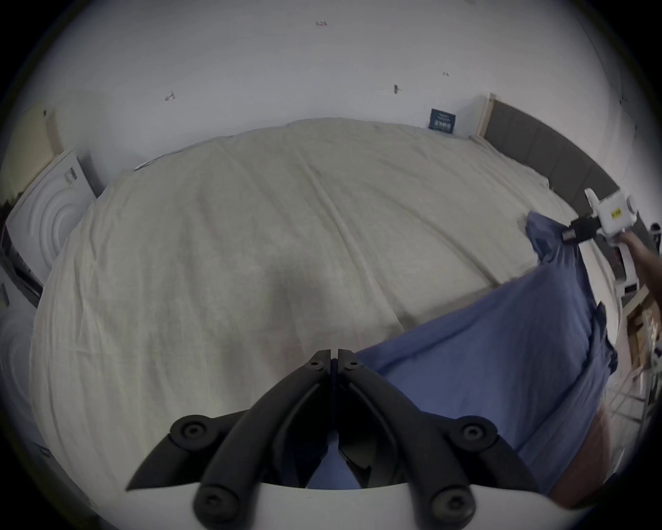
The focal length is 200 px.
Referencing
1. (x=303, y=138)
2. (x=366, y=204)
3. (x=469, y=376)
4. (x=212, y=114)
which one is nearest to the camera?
(x=469, y=376)

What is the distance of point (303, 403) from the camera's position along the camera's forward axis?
61 mm

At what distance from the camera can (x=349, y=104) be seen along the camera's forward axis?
66.3cm

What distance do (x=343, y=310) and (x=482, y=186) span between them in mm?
482

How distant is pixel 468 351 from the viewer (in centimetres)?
14.4

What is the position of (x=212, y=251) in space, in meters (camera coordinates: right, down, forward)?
(-0.145, -0.017, 0.212)

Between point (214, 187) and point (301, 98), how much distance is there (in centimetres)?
62.7

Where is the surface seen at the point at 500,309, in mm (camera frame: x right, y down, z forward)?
(183, 47, 158)

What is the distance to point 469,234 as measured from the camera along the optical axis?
25.5cm

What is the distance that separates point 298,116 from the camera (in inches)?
26.27

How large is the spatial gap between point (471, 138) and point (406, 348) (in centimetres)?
116.8

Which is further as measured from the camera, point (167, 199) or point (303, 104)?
point (303, 104)

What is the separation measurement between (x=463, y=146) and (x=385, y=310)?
0.852 metres

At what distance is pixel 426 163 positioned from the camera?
406 millimetres

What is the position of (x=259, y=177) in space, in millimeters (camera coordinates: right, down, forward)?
(-131, -161, 321)

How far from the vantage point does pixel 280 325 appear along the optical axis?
166 millimetres

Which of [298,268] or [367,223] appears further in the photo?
[367,223]

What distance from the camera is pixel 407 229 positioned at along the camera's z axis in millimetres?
248

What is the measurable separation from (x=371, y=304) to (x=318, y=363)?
10.0 cm

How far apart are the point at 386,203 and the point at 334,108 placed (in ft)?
2.297

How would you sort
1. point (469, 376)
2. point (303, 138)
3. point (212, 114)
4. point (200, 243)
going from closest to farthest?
point (469, 376), point (200, 243), point (303, 138), point (212, 114)

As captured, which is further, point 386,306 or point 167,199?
point 167,199

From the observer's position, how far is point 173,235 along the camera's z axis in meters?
0.231
